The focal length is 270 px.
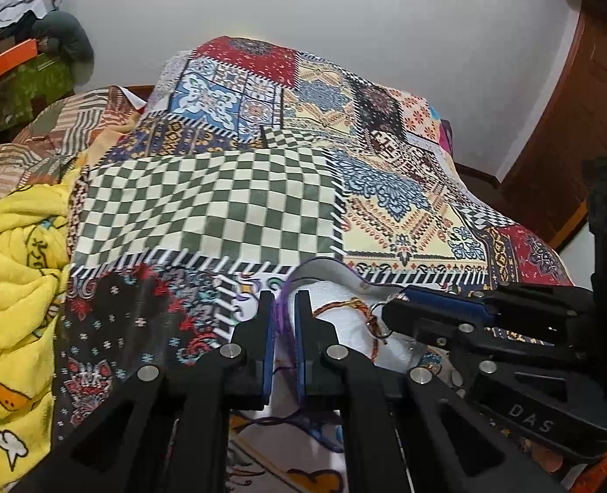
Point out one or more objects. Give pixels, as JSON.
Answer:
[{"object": "wooden door", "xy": [572, 125]}, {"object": "bracelet", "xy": [338, 306]}, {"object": "yellow blanket", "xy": [3, 300]}]

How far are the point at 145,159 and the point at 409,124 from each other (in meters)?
0.614

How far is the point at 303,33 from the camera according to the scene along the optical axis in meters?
0.992

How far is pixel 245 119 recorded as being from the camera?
438mm

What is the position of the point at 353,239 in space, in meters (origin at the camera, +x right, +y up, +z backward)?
(0.041, 0.006, -0.219)

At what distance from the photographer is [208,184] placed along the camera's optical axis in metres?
0.207

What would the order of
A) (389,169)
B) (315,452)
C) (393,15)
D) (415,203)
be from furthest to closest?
1. (393,15)
2. (389,169)
3. (415,203)
4. (315,452)

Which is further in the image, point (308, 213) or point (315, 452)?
point (308, 213)

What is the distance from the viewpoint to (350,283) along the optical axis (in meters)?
0.175

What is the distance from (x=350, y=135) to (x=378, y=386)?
0.528m

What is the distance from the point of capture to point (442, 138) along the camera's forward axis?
67.0 centimetres

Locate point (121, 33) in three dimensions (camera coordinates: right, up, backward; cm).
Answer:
(-89.8, 105.2, -77.8)

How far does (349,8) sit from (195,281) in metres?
1.389

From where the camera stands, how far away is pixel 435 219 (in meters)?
0.254

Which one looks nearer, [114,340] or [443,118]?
[114,340]

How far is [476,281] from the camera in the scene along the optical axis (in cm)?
22.7

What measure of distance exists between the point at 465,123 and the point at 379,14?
3.100 ft

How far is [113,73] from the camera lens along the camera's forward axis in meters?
0.939
